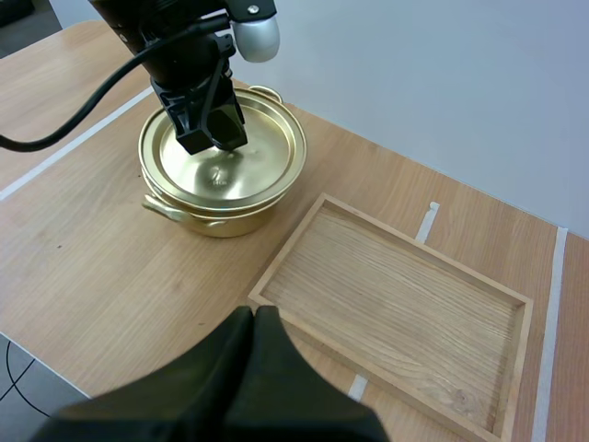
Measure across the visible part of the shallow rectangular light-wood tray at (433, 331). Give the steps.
Actual span ≈ 25.8 cm
Opposite edges: (286, 242), (519, 382)
Span in the image = √((519 − 286)² + (382 − 242)²) = 272 px
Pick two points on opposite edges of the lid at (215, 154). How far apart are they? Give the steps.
Actual span ≈ 17.2 cm
Opposite edges: (147, 174), (302, 131)
Span in the image = √((302 − 147)² + (174 − 131)²) = 161 px
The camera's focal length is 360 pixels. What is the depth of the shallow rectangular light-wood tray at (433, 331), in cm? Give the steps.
Depth = focal length × actual span ÷ span in the image = 360 × 25.8 ÷ 272 = 34.1 cm
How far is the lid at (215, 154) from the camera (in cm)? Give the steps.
Depth = focal length × actual span ÷ span in the image = 360 × 17.2 ÷ 161 = 38.5 cm
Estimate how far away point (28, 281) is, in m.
0.35
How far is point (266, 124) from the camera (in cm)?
41.2
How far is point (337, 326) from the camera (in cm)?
35.4
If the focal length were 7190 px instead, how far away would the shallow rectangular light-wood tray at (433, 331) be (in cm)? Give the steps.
Depth = focal length × actual span ÷ span in the image = 7190 × 25.8 ÷ 272 = 682.0 cm
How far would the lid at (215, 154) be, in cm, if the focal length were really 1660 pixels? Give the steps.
Depth = focal length × actual span ÷ span in the image = 1660 × 17.2 ÷ 161 = 177.3 cm
